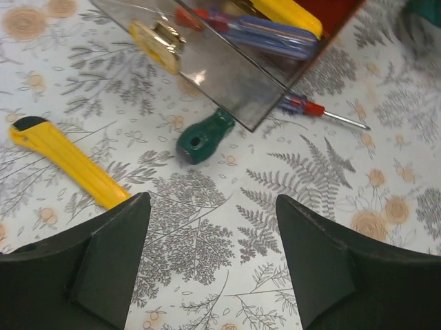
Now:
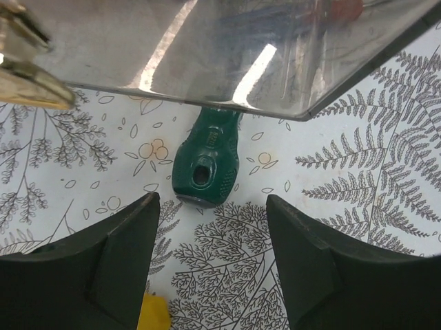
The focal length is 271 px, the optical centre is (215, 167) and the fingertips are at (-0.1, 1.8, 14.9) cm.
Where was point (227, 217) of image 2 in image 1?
[193, 177]
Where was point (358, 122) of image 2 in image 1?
[290, 170]
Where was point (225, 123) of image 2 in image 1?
[221, 126]
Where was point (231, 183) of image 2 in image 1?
[207, 156]
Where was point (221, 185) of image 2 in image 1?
[201, 154]
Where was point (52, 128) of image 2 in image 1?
[128, 78]
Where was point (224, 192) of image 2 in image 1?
[201, 158]
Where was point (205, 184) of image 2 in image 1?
[195, 146]
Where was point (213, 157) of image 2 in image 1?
[206, 138]
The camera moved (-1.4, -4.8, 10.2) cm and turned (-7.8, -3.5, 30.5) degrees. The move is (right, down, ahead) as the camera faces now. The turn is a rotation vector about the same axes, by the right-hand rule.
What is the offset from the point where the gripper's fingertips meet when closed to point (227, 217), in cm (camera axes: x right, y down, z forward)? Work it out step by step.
In image 1: (193, 177)
Lens distortion: small
Without the rotation = (193, 177) rotated by (7.8, 3.5, -30.5) degrees = (207, 147)
Parallax in y = 147 − 217 = -70 px
Pixels from centre = 147 − 167 = -20 px
Depth = (focal length × move down − pixels from centre × move ahead) ÷ parallax = (271 × (-4.8) − (-20) × 10.2) ÷ (-70) = (-1300.8 − (-204)) ÷ (-70) = -1096.8 ÷ (-70) = 15.7 cm
Right of the camera = (x − centre x) × depth ÷ focal length = (227 − 215) × 15.7 ÷ 271 = 0.7 cm
Down from the camera = (y − centre y) × depth ÷ focal length = (217 − 167) × 15.7 ÷ 271 = 2.9 cm
From the fingertips = (right, down, depth) − fingertips = (0.7, 2.9, 15.7) − (-0.1, 1.8, 14.9) = (0.8, 1.1, 0.8) cm
Would the fingertips close on that exact spot? maybe
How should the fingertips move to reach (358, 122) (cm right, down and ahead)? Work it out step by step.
In image 1: (290, 170)
Lens distortion: small
Without the rotation = (290, 170) rotated by (7.8, 3.5, -30.5) degrees = (290, 90)
Parallax in x = 290 − 358 = -68 px
Pixels from centre = 290 − 215 = 75 px
Depth = (focal length × move right − pixels from centre × move ahead) ÷ parallax = (271 × (-1.4) − 75 × 10.2) ÷ (-68) = (-379.4 − 765) ÷ (-68) = -1144.4 ÷ (-68) = 16.8 cm
Right of the camera ≈ 9.0 cm
Down from the camera ≈ -2.9 cm
From the fingertips = (right, down, depth) − fingertips = (9.0, -2.9, 16.8) − (-0.1, 1.8, 14.9) = (9.1, -4.7, 1.9) cm
Would the fingertips close on that exact spot? no
